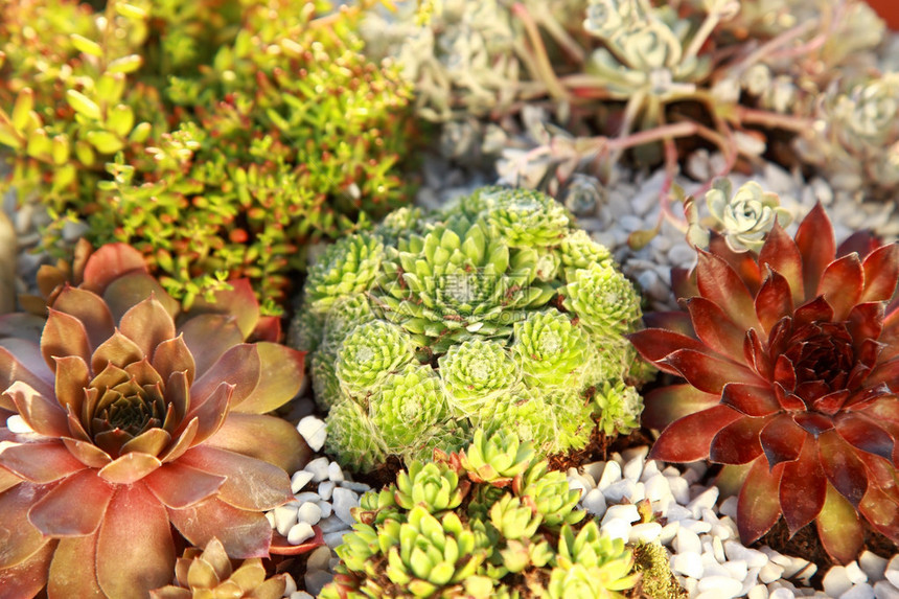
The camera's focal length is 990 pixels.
Prompt: I'd like to know the width of the light green succulent sprout at (469, 327). Round it.
Response: 11 centimeters

Prompt: What depth would a depth sensor at the camera report for the light green succulent sprout at (469, 327)? Round it.
Response: 31 centimeters

Prompt: i wonder if the dark purple succulent center is wider than 5.2 centimeters
Return a boolean.
Response: False

